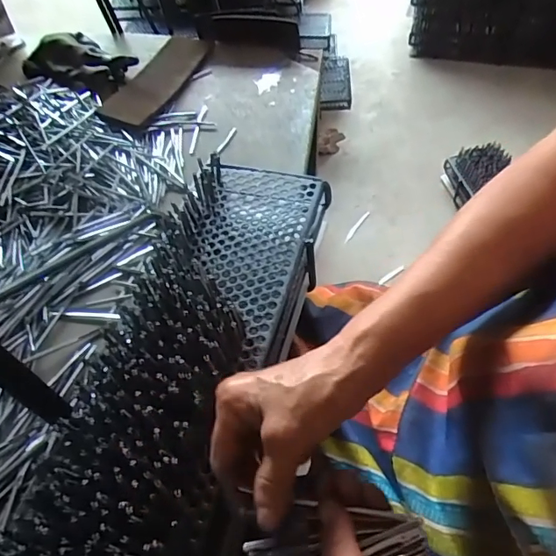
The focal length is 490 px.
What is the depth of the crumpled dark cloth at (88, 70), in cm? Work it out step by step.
Edges: (30, 53), (125, 81)
Real size ≈ 16.6 cm
Size in the image = √((125 - 30)² + (81 - 53)²) = 99 px
Depth = focal length × real size / size in the image = 490 × 16.6 / 99 = 82.2 cm
